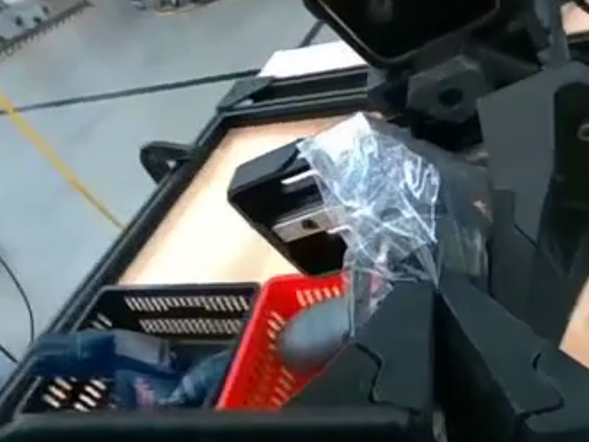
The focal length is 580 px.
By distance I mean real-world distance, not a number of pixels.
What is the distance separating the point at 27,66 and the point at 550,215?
18.577 ft

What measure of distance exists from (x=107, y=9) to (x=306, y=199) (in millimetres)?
5924

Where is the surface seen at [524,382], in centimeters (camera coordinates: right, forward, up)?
(2.6, 6.3, -1.8)

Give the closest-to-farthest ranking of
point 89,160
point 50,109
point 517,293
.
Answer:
point 517,293 < point 89,160 < point 50,109

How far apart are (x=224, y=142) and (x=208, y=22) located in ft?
12.228

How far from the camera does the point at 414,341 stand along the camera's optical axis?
75 millimetres

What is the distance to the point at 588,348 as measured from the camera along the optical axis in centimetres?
32.5

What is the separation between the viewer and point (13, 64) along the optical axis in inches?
210.84

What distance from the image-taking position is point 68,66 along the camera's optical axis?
467.5cm

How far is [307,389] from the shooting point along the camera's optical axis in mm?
65

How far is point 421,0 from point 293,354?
26.2 cm

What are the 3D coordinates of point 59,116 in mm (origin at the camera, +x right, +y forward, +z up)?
(-1496, 3895, 681)

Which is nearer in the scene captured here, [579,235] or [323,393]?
[323,393]

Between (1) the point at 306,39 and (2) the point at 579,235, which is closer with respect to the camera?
(2) the point at 579,235

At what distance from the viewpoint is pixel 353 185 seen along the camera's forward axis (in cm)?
12.2

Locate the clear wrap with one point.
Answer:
(366,283)

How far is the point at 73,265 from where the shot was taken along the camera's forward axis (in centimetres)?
245.1

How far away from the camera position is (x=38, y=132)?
3.805m
